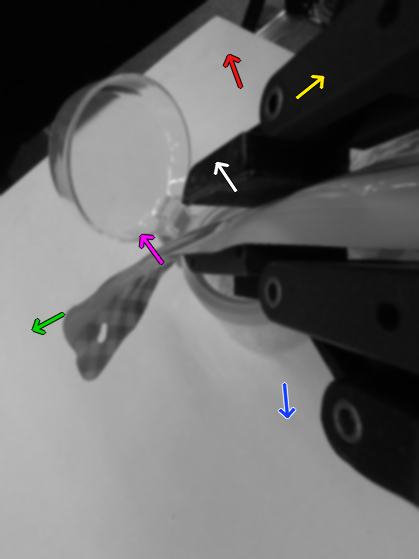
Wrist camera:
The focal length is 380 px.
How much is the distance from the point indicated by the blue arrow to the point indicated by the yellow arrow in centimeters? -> 23.6
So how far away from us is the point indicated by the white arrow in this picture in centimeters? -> 8.8
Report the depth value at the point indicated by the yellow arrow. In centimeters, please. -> 6.1
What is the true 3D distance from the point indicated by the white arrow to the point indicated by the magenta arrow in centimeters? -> 11.7
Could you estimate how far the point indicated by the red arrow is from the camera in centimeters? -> 40.6
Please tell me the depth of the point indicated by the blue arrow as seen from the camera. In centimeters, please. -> 25.8
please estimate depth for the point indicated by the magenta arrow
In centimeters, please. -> 19.9
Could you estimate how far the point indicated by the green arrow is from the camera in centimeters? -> 33.6
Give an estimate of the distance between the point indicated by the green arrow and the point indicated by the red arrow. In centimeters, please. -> 34.7
